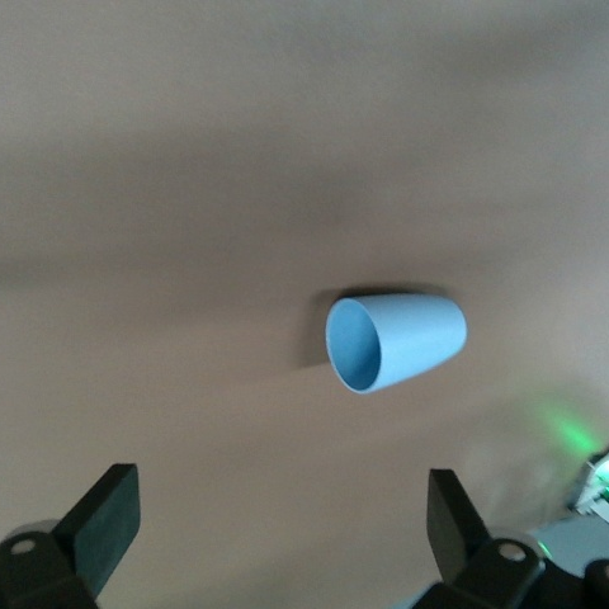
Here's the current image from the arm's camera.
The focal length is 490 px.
how much to nudge the hand left or right for the cup
I need it in centimeters. Round it.
=> right: 8 centimetres
Determine the axial distance between the fingertips and the cup. I need it in centimeters. Round it.
=> 22 centimetres
Hand frame: the cup's up/down offset from the tool axis, in centimeters? Round it.
=> up: 2 centimetres
